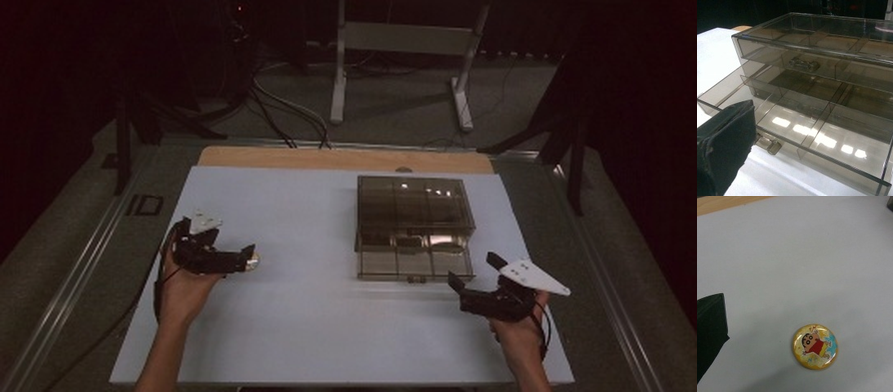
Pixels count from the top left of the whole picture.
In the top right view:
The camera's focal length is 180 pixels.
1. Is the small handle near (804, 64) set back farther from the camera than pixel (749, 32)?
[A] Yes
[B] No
B
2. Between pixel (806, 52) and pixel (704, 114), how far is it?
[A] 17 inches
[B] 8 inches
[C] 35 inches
B
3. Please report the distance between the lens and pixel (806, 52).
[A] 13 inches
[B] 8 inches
B
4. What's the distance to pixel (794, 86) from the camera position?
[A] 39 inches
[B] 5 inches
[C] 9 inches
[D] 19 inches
C
